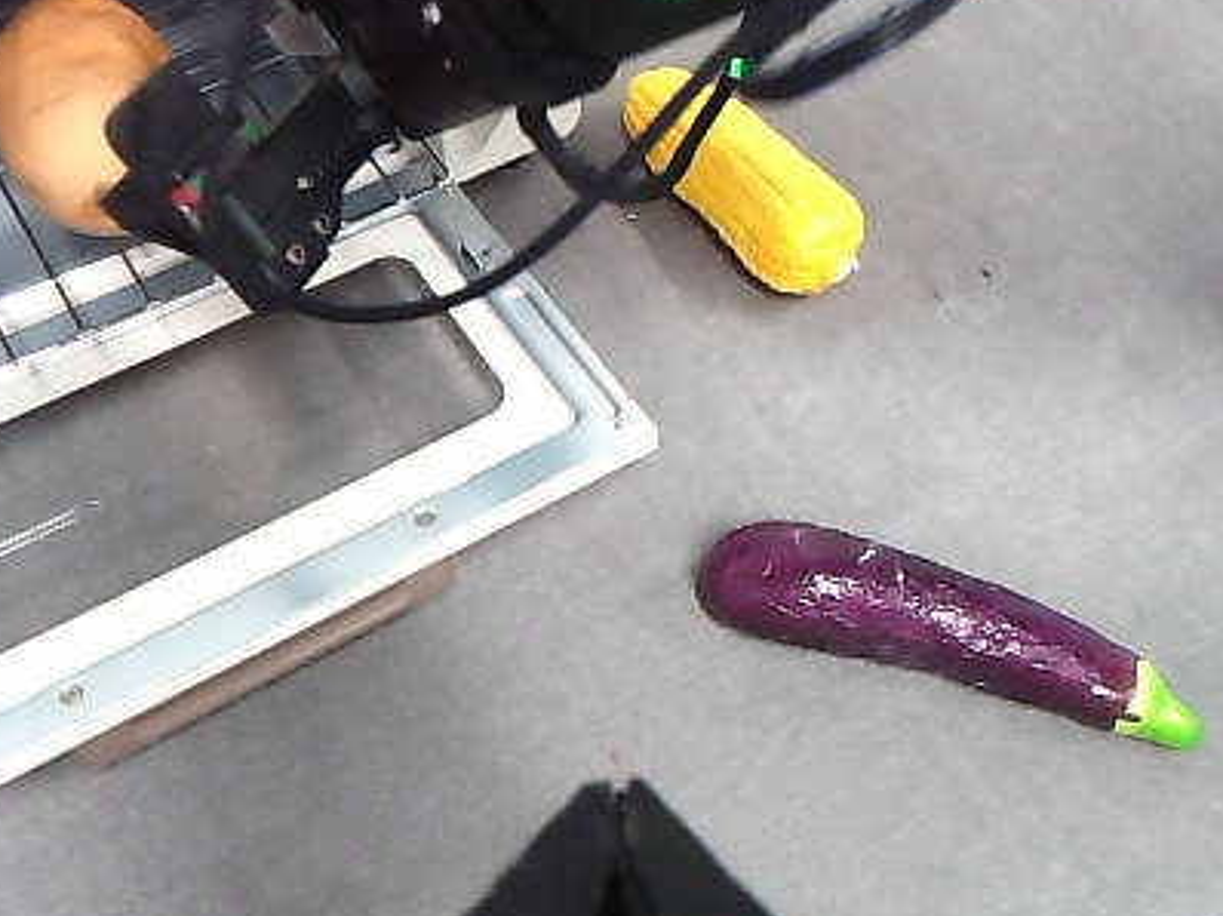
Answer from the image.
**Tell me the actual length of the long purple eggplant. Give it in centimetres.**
15.6 centimetres

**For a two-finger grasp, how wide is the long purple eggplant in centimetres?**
3.3 centimetres

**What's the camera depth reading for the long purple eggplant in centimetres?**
46.5 centimetres

